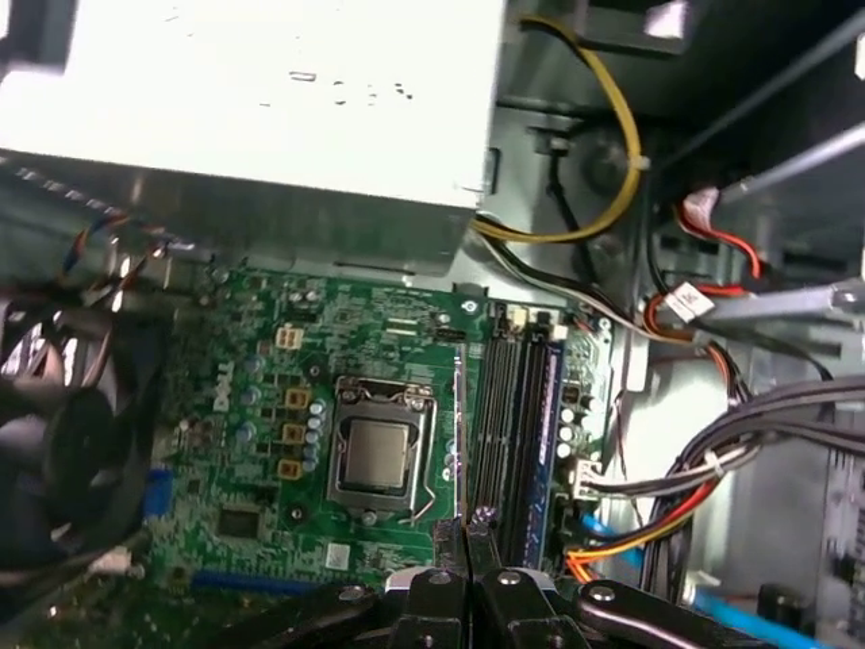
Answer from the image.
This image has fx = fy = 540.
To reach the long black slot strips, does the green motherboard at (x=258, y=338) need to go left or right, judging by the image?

right

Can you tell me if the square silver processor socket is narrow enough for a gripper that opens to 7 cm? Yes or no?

yes

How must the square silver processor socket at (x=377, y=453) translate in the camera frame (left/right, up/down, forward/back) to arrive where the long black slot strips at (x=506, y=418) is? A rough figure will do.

right: 7 cm / up: 2 cm / forward: 0 cm

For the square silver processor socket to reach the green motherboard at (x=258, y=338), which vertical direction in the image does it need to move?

up

